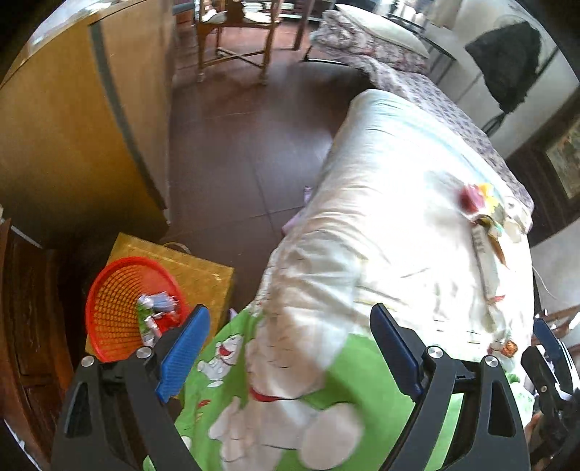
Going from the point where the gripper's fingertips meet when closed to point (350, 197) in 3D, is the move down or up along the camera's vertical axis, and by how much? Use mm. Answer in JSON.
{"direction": "up", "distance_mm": 87}

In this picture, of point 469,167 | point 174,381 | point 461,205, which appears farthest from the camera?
point 469,167

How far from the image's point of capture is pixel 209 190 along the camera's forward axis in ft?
2.53

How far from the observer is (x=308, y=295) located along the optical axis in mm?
182

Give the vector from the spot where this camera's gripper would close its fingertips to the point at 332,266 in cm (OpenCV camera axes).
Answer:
(3.7, -1.7, 6.2)

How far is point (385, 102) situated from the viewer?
33.9 cm

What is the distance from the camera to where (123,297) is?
36.0cm

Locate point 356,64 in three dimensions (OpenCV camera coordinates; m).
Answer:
(0.377, -1.032, 0.910)

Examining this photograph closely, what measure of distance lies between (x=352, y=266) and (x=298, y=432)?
0.470 feet

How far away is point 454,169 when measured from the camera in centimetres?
29.8

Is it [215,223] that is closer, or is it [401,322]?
[401,322]

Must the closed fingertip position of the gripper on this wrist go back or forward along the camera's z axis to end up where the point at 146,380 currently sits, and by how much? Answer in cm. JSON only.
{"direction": "back", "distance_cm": 7.8}

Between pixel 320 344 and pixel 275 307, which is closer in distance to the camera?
pixel 320 344

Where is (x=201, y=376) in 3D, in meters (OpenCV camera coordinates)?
(-0.191, 0.280, 0.395)

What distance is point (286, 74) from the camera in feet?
3.87

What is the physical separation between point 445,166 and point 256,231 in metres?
0.59

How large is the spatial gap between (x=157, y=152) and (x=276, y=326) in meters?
0.66

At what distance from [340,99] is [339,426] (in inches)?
58.96

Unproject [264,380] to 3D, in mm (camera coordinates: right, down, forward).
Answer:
(-23, 118, 170)

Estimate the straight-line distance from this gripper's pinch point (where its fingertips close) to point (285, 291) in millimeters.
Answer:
66

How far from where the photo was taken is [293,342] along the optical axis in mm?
162

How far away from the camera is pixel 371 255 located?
7.89 inches

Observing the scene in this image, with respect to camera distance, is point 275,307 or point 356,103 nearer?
point 275,307

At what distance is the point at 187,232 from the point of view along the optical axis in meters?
0.70

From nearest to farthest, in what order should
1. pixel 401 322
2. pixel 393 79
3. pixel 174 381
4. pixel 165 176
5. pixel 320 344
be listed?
pixel 174 381, pixel 320 344, pixel 401 322, pixel 165 176, pixel 393 79

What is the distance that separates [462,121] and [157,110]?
1.58 m

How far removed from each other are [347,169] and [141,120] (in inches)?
19.59
